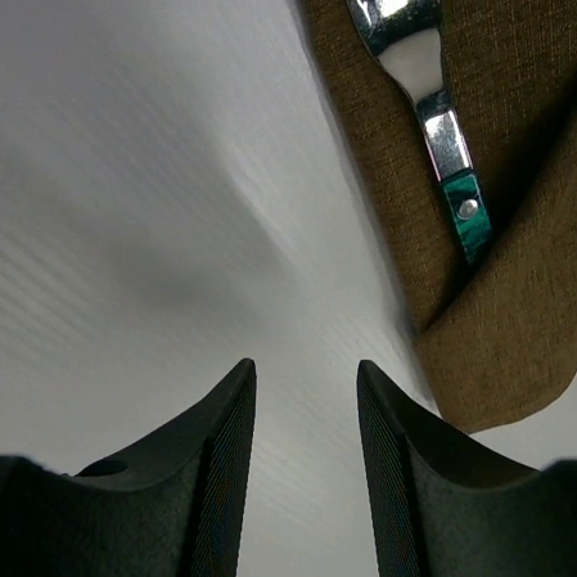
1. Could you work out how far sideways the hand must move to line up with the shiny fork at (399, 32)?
Right by 27 millimeters.
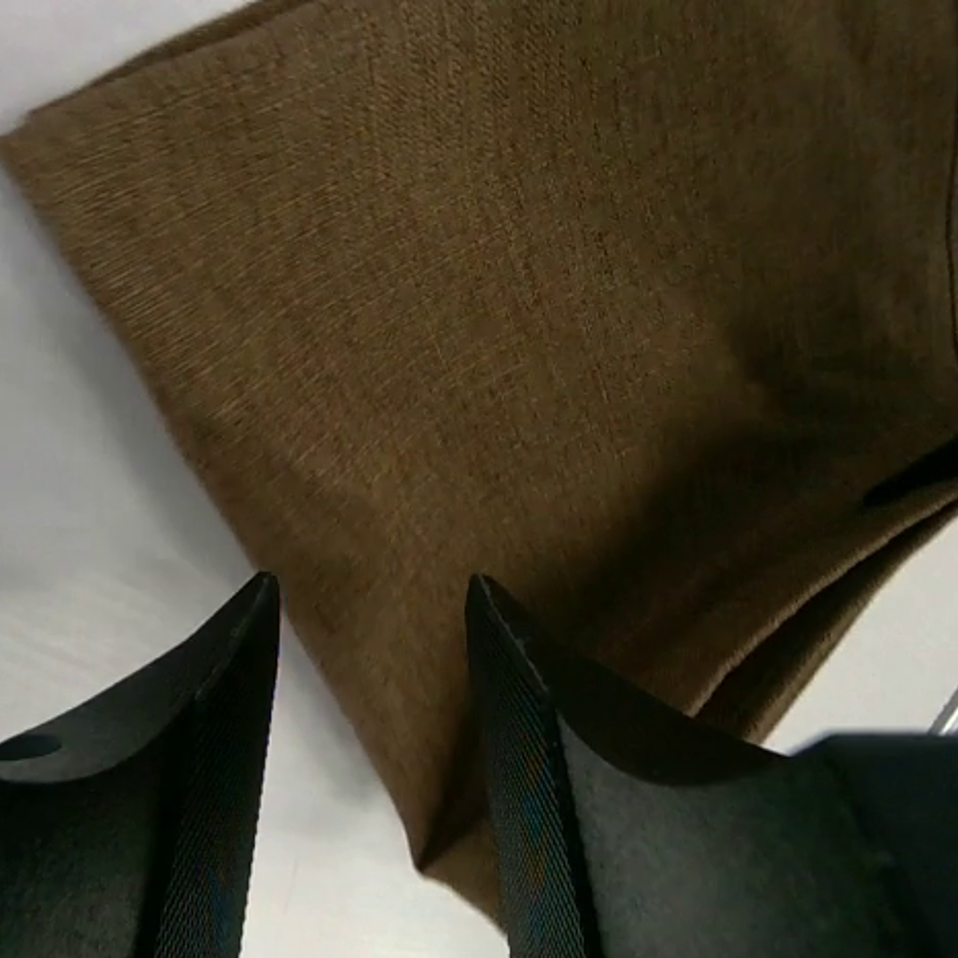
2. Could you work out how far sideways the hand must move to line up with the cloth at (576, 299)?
Right by 48 millimeters.
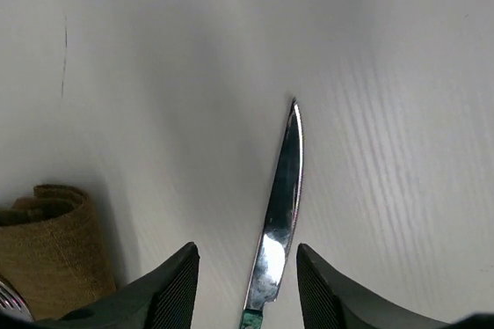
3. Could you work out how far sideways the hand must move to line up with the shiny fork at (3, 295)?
Left by 146 millimeters.
